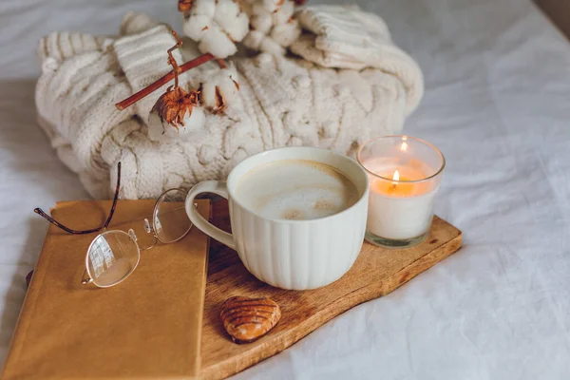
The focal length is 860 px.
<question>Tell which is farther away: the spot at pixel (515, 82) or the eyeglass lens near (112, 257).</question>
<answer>spot at pixel (515, 82)</answer>
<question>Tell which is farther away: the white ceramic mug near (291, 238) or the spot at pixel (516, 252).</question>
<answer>spot at pixel (516, 252)</answer>
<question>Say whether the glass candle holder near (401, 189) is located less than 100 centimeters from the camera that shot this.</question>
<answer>yes</answer>
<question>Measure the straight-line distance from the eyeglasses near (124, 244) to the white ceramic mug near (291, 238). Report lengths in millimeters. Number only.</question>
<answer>139</answer>
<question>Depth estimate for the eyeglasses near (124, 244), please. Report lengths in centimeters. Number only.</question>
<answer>65.1</answer>
